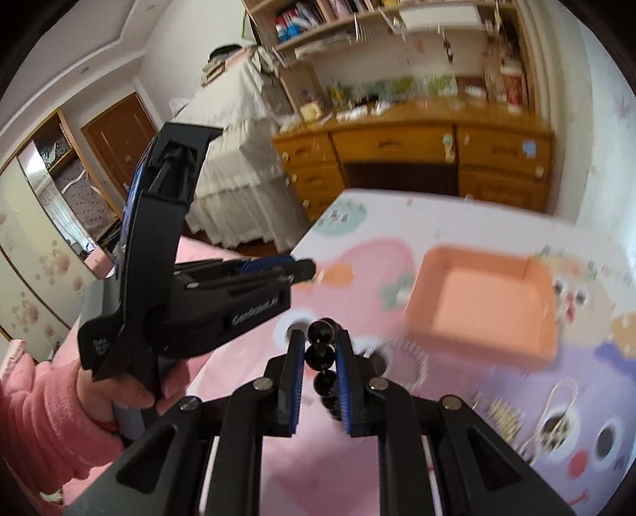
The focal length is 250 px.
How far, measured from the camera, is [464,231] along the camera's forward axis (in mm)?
352

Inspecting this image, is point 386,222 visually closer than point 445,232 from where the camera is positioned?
No

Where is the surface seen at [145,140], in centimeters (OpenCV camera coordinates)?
(-228.8, -175.7, 223.4)

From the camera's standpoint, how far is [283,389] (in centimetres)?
7.7

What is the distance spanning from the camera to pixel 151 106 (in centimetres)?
200.4

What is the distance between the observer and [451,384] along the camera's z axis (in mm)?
217

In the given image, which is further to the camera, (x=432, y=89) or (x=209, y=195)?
(x=209, y=195)

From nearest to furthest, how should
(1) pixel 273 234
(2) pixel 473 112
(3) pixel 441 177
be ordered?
(2) pixel 473 112
(3) pixel 441 177
(1) pixel 273 234

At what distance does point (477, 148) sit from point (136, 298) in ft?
2.876

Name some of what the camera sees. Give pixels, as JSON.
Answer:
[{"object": "fuzzy pink sleeve", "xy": [43, 413]}]

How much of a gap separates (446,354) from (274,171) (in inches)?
49.18

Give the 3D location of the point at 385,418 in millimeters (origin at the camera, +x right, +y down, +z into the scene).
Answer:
(20, 43, 60)

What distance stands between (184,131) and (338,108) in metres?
1.265

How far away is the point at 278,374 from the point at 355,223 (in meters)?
0.408

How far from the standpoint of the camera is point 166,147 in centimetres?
8.2

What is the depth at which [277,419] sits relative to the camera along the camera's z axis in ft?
0.214

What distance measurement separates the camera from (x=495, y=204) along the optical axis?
68.1 cm

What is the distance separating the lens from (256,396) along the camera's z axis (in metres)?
0.070
